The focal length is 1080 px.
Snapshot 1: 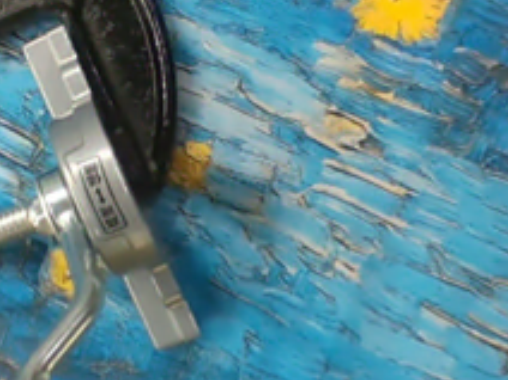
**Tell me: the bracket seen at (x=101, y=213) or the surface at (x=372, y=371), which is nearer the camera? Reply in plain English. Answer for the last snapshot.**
That's the bracket seen at (x=101, y=213).

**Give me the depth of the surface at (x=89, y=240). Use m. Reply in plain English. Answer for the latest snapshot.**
The surface at (x=89, y=240) sits about 0.414 m away.

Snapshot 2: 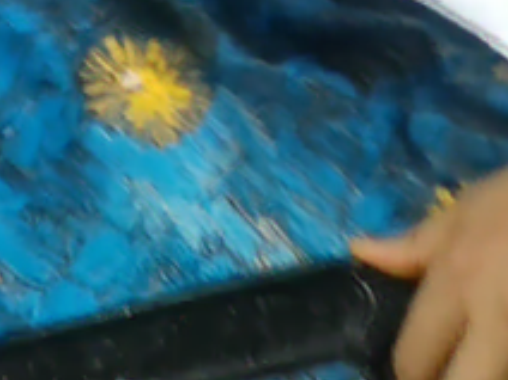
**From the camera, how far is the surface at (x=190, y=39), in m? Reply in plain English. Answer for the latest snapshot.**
I'd estimate 0.490 m.

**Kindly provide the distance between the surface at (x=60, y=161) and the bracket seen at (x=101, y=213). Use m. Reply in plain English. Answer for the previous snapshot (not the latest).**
I get 0.026 m.

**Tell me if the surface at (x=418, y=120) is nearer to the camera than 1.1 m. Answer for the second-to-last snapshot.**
Yes.

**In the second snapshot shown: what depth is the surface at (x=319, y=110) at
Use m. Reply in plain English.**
About 0.482 m from the camera.

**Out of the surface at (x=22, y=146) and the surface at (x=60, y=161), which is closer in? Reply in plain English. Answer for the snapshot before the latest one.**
The surface at (x=60, y=161) is closer.

